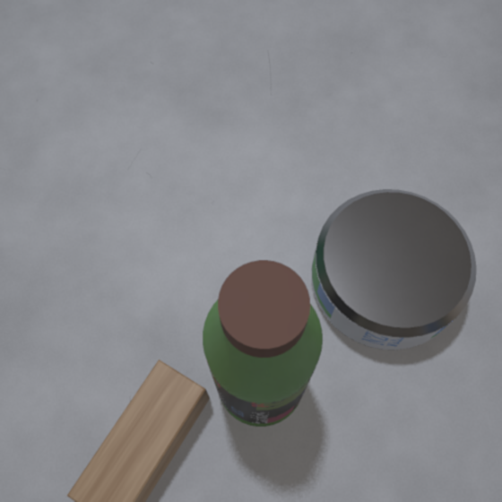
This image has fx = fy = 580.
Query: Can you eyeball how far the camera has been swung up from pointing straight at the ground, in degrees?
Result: ~23°
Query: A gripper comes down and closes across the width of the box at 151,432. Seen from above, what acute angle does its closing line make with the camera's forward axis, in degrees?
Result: ~59°
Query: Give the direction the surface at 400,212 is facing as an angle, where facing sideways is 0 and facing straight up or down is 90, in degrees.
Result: ~90°
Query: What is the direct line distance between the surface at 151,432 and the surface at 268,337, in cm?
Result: ~12.2 cm
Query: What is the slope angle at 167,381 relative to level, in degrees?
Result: ~0°
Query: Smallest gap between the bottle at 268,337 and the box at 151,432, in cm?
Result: ~0.5 cm
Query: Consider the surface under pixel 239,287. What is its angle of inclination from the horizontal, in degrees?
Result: ~0°
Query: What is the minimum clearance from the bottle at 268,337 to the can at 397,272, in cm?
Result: ~2.7 cm
